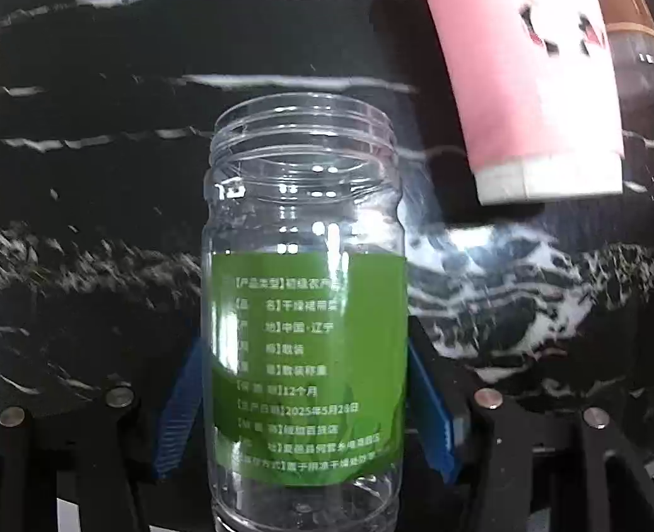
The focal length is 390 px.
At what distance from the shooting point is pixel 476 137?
125 mm

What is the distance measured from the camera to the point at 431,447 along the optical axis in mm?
84

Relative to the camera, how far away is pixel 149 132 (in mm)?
151

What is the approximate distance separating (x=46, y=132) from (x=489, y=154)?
198 millimetres

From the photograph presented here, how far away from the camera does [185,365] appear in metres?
0.091

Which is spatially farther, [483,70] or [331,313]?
[483,70]

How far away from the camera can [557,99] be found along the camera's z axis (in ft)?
0.321

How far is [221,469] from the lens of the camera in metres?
0.091

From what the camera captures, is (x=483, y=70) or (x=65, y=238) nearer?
(x=483, y=70)

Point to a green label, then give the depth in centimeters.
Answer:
(307, 317), 8.3 centimeters

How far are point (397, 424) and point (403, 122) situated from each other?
12.2cm

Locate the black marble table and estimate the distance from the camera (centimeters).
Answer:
(124, 191), 15.1 centimeters

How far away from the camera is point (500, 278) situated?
161mm

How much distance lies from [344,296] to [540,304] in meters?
0.124

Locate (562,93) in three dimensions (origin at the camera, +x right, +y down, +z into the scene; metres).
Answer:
(0.075, -0.051, 0.097)

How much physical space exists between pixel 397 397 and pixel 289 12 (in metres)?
0.169

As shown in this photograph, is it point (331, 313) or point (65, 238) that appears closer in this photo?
point (331, 313)

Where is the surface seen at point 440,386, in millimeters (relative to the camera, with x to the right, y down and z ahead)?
(27, 29, 87)

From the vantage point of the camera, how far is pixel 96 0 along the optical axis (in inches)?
5.84
